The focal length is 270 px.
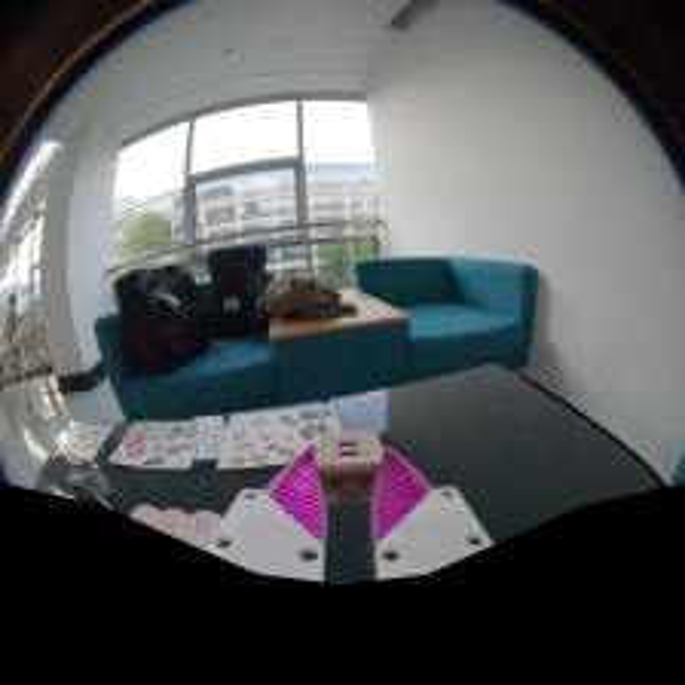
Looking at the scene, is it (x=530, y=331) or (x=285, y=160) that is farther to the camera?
(x=285, y=160)

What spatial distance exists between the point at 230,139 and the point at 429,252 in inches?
103.43

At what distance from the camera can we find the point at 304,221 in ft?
9.037

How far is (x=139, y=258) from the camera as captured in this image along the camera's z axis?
2.378 meters

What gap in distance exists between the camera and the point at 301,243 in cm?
277.8

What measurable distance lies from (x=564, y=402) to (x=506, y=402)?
0.792m

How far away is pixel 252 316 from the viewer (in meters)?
1.163

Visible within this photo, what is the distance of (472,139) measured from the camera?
3.459ft

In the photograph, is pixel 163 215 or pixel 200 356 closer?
pixel 200 356

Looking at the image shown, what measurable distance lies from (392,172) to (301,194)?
1051 mm

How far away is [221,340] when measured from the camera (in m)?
1.109

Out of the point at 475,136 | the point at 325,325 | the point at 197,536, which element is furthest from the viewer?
the point at 475,136

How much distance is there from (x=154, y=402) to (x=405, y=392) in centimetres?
83.8

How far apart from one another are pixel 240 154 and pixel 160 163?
43.34 inches

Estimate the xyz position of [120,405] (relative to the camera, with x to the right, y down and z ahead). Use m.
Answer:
(-0.874, 0.250, 0.744)

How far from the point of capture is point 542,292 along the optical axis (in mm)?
948

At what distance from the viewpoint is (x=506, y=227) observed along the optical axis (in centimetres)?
108.7

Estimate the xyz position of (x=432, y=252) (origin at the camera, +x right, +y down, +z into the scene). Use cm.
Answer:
(68.0, -67.9, 187.7)

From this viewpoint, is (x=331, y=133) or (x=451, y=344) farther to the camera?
(x=331, y=133)

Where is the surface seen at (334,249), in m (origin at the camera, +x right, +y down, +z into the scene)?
(-0.092, -1.033, 2.871)

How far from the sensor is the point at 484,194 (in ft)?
3.801

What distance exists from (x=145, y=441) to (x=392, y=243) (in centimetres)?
263.7

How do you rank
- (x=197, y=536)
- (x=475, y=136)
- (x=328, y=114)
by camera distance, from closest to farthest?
(x=197, y=536) → (x=475, y=136) → (x=328, y=114)
